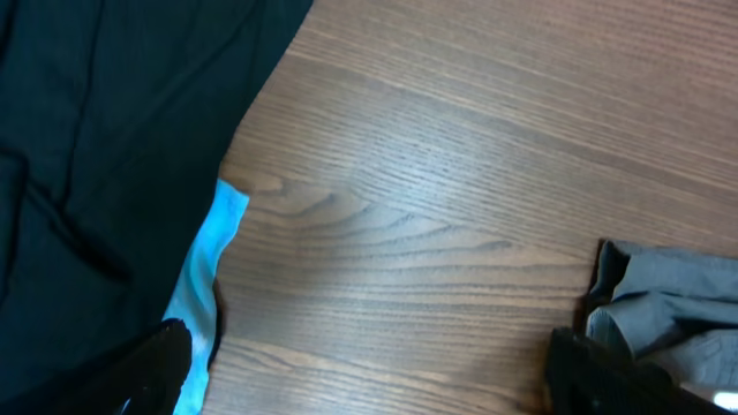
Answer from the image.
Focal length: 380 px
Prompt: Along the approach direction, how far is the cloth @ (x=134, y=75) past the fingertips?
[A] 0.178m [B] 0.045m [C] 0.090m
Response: [A] 0.178m

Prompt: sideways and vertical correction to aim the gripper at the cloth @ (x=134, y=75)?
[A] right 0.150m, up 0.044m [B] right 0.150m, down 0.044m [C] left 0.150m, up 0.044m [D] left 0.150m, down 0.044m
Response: [C] left 0.150m, up 0.044m

